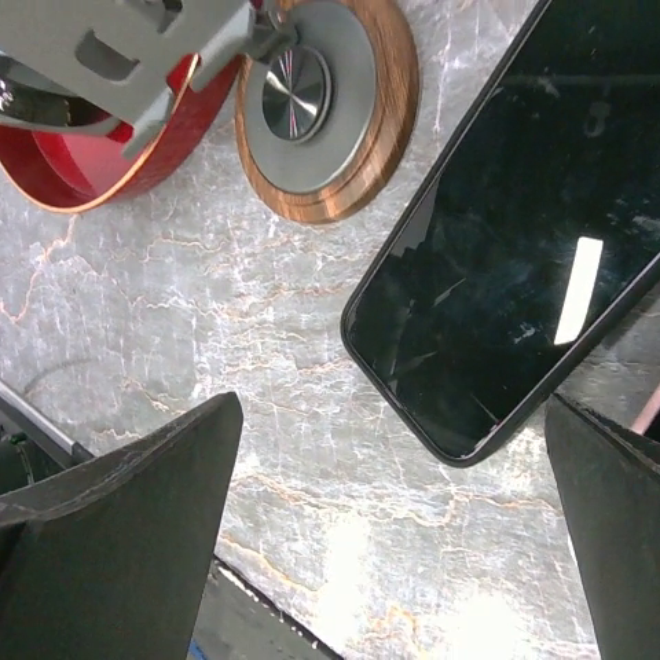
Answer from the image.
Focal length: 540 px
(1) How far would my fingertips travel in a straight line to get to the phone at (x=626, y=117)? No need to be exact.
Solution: 10 centimetres
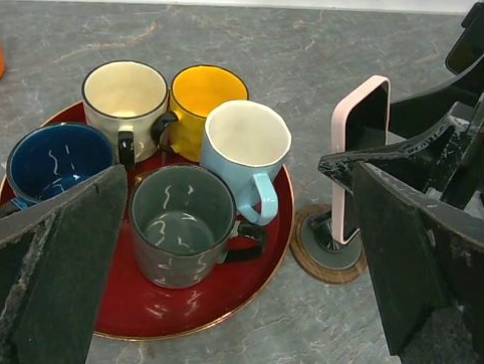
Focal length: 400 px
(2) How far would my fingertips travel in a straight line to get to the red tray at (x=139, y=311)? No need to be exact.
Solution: 27 centimetres
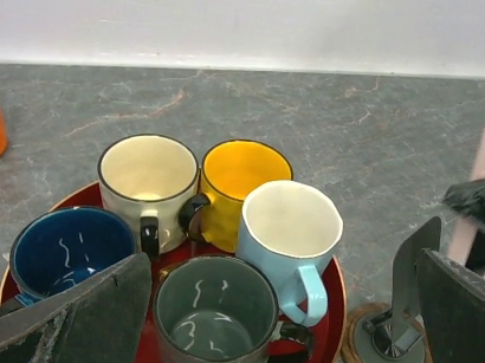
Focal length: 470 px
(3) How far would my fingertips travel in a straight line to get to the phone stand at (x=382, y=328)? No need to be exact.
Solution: 31 centimetres
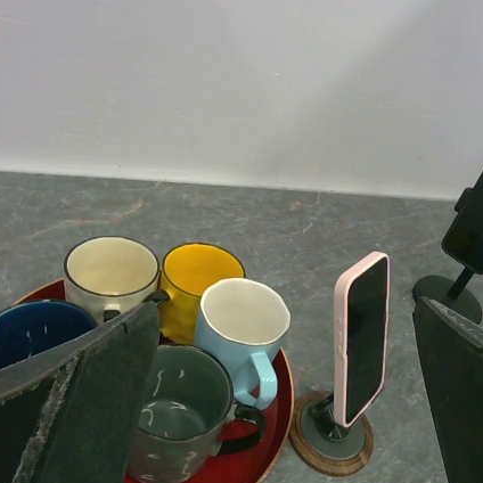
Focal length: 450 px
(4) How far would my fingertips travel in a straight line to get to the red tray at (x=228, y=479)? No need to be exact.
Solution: 30 centimetres
